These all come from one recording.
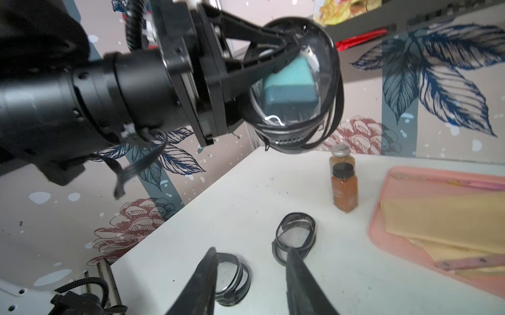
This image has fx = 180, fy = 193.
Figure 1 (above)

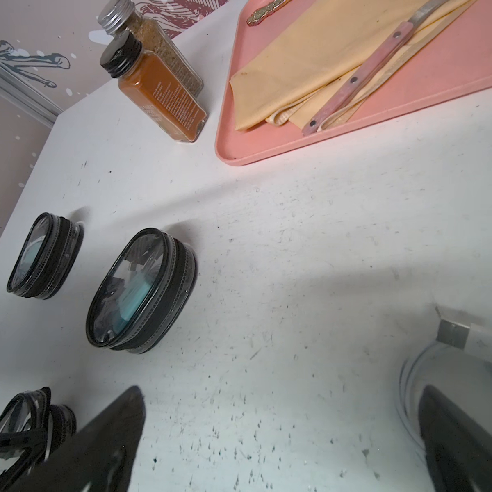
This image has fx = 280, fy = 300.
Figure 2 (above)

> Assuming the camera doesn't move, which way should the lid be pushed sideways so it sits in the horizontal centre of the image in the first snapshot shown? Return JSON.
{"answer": "left"}
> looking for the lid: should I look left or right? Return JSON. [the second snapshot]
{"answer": "left"}
